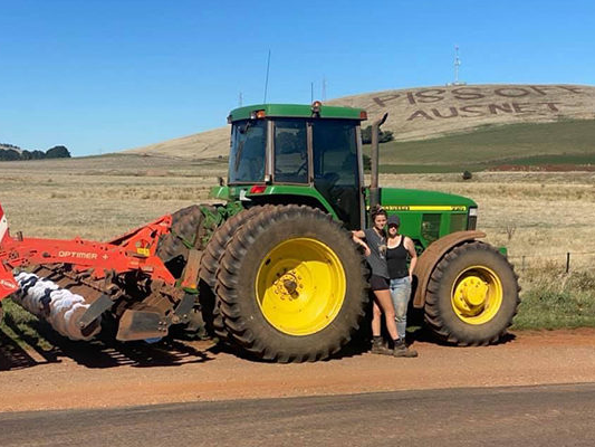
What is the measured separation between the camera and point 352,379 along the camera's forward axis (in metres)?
6.29

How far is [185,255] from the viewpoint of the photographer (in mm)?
8110

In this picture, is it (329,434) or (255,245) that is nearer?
(329,434)

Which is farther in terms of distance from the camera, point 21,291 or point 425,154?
point 425,154

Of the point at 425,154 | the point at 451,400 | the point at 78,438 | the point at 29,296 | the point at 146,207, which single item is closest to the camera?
the point at 78,438

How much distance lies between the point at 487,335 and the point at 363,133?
8.81 feet

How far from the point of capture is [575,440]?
4.72m

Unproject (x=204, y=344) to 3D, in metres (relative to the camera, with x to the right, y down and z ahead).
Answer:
(-1.01, 1.32, 7.62)

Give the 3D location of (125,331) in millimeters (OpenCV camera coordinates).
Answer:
(-1542, 966, 6270)

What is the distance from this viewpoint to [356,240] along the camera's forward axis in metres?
7.28

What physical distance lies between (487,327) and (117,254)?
13.5ft

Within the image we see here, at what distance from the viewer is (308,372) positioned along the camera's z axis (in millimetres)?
6476

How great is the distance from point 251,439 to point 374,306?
3146 millimetres

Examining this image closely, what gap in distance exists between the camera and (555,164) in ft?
189

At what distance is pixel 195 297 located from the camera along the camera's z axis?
6.78m

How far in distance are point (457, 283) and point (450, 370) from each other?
1.48 metres

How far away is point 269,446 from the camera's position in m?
4.49

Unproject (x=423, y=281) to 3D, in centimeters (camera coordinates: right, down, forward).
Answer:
(139, 63, 778)

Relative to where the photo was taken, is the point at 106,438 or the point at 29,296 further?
the point at 29,296

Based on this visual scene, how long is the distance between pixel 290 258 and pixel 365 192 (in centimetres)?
135

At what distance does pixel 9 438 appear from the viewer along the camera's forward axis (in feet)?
14.8

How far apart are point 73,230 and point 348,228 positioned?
51.7 feet

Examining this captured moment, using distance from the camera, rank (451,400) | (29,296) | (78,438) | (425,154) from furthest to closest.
(425,154)
(29,296)
(451,400)
(78,438)
